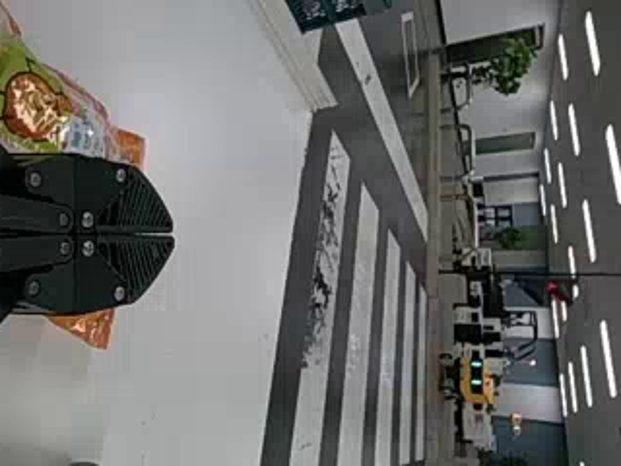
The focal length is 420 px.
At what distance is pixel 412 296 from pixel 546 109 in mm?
7892

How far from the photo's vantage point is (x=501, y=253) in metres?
12.047

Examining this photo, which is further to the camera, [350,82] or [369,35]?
[369,35]

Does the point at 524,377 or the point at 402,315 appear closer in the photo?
the point at 402,315

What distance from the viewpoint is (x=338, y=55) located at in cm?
321.8

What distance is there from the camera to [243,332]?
51.5 cm

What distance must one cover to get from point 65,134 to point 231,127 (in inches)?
11.56

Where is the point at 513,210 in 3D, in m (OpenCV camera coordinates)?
(5.649, -0.623, 11.809)

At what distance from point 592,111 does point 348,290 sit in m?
6.441

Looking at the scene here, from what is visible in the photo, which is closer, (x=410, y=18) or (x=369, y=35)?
(x=369, y=35)

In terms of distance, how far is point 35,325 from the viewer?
0.930 ft

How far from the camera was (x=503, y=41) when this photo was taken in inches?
365.75

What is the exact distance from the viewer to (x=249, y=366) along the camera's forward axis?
522 millimetres

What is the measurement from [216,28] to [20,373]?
41.4 centimetres

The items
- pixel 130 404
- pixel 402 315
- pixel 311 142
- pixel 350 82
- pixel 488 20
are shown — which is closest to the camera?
pixel 130 404

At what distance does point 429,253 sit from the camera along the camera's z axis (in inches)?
256.40

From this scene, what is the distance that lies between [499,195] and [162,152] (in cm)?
1258.5

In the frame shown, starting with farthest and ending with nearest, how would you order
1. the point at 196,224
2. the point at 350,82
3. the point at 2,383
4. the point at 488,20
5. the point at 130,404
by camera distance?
1. the point at 488,20
2. the point at 350,82
3. the point at 196,224
4. the point at 130,404
5. the point at 2,383

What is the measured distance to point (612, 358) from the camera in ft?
22.222

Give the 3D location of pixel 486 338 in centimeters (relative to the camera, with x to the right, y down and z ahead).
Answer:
(363.1, 219.3, 876.7)

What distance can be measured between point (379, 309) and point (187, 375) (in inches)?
141.18

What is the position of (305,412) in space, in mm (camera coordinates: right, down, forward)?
(-29, 1013, 2375)

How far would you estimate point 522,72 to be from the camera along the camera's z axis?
7532 mm
